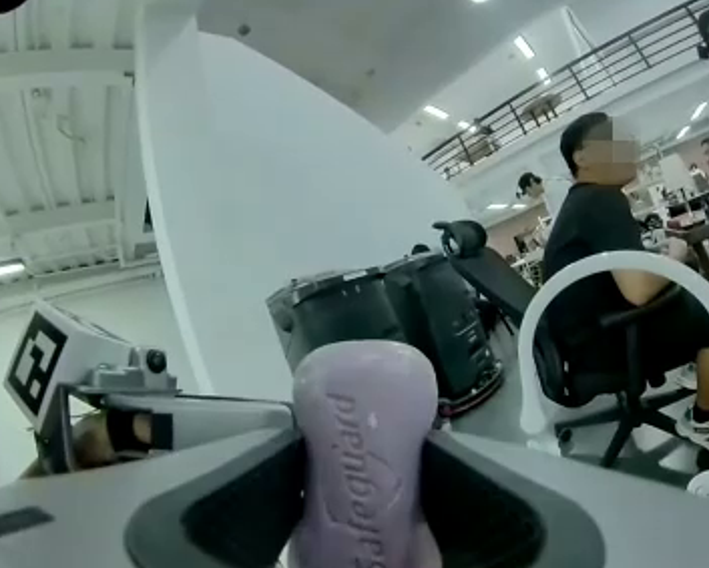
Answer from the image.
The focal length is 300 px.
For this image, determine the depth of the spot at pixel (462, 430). 1547 millimetres
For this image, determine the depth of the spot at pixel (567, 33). 4018 millimetres
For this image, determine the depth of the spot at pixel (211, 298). 845 millimetres
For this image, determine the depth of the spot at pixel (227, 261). 905 millimetres
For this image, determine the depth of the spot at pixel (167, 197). 831 millimetres
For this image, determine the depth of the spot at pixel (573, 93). 4318 millimetres
